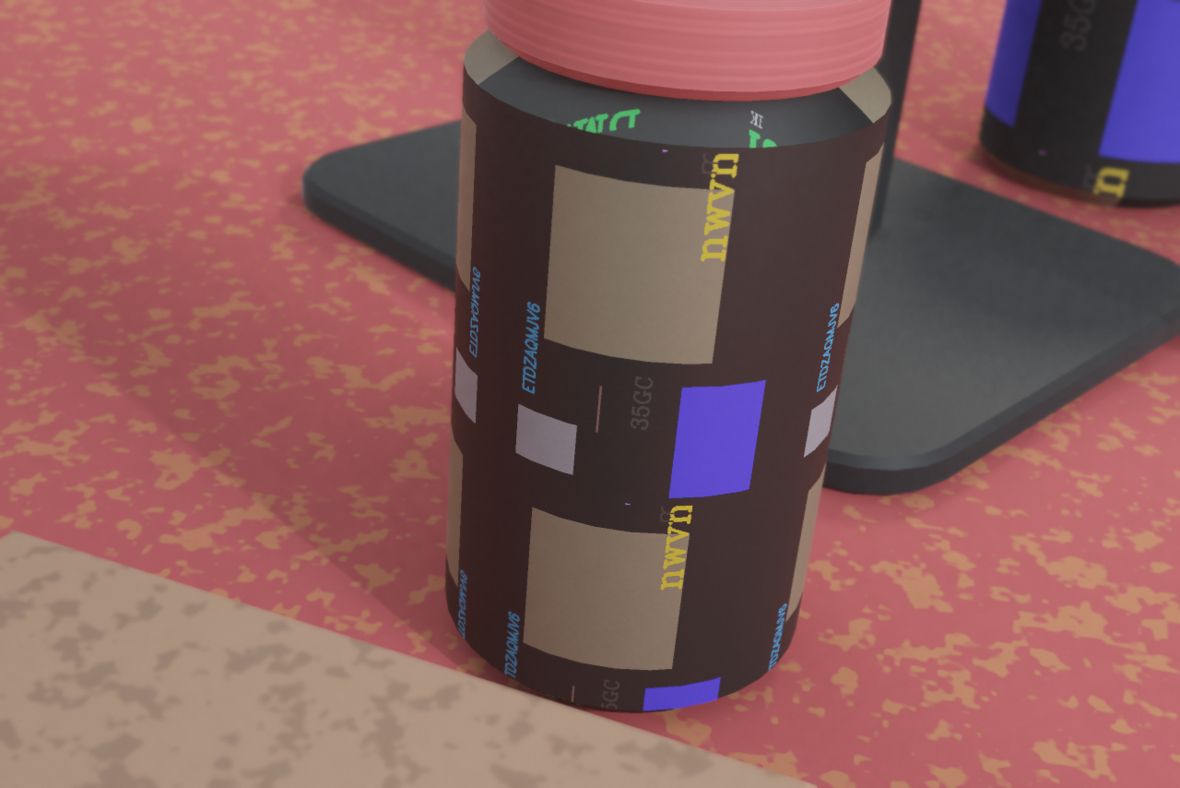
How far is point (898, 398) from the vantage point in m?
0.347

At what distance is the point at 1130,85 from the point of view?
0.465 metres

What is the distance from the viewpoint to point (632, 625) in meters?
0.245

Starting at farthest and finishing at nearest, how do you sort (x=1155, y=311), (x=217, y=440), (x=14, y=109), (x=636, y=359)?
(x=14, y=109) → (x=1155, y=311) → (x=217, y=440) → (x=636, y=359)

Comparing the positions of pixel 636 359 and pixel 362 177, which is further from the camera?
pixel 362 177

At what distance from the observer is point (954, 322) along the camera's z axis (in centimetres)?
38.4

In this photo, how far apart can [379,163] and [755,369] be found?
0.248 meters

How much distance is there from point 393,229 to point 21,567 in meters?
0.266

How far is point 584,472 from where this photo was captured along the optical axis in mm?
232

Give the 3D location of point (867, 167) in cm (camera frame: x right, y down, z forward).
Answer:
(4.1, -3.3, 22.3)

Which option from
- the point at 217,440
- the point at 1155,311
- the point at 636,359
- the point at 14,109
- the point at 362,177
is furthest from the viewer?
the point at 14,109

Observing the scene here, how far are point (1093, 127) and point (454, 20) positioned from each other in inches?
10.46

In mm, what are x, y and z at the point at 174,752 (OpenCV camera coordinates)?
(-36, 31, 129)

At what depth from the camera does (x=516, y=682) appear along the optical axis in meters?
0.267

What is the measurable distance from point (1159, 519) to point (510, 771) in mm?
238

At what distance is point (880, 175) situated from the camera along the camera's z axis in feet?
1.390

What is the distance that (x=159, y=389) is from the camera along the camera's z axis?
1.131 ft

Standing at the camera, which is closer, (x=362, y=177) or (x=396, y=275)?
(x=396, y=275)

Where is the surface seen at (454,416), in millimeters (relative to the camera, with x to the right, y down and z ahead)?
(-23, 4, 254)

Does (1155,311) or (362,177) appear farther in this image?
(362,177)

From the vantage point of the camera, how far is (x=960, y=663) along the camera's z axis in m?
0.281

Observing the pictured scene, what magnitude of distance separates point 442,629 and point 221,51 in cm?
34.7

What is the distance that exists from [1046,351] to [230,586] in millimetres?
207
